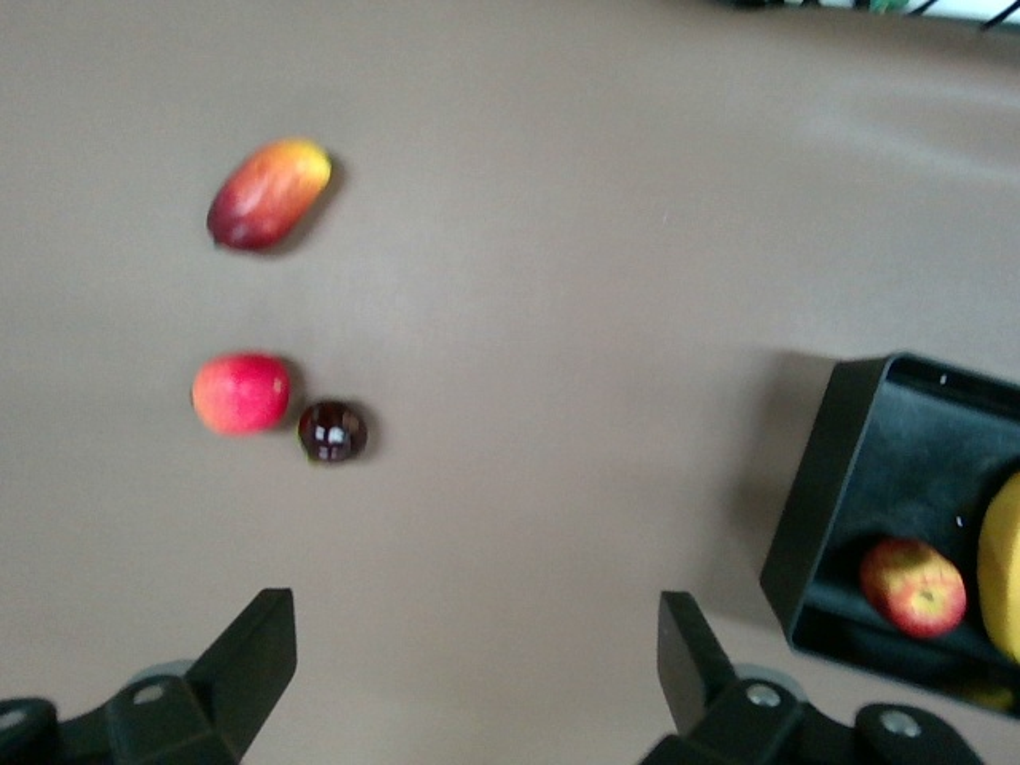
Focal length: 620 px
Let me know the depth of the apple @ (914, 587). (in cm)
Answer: 49.4 cm
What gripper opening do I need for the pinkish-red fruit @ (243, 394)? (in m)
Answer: 0.080 m
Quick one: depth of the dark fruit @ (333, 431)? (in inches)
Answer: 21.0 in
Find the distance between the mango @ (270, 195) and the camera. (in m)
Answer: 0.515 m
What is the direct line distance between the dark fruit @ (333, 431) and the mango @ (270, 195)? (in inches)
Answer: 8.1 in
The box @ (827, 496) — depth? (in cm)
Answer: 47.7 cm
